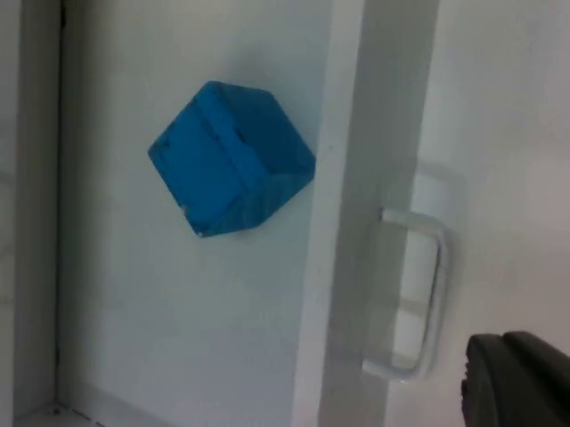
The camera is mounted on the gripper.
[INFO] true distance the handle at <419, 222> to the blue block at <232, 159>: 8.9 cm
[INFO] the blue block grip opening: 6.9 cm
